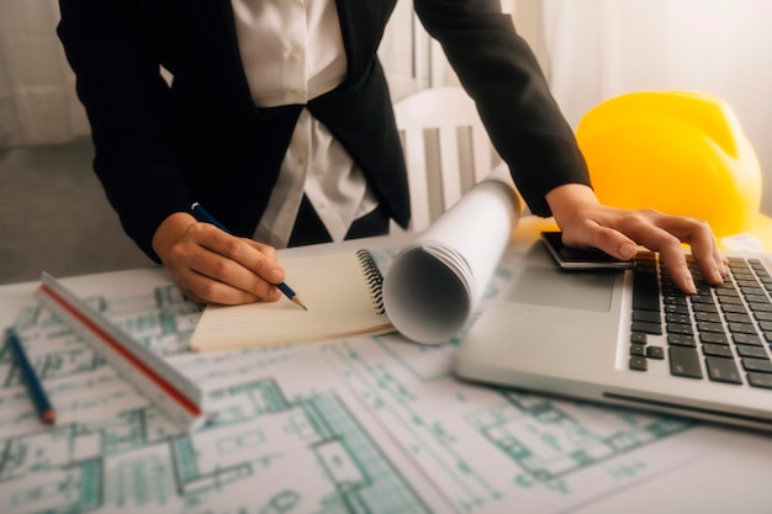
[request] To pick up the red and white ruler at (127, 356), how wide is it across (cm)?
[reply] Just about 3.0 centimeters.
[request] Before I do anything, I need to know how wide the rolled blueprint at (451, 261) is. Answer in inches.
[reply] Around 3.2 inches across.
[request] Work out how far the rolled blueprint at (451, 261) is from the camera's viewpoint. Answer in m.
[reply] About 0.708 meters from the camera.
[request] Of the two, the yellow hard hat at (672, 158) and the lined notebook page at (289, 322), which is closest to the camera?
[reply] Looks like the lined notebook page.
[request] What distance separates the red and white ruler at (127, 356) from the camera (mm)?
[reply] 698 millimeters or so.
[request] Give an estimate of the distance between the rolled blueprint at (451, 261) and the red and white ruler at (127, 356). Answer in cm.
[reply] Close to 29.7 centimeters.
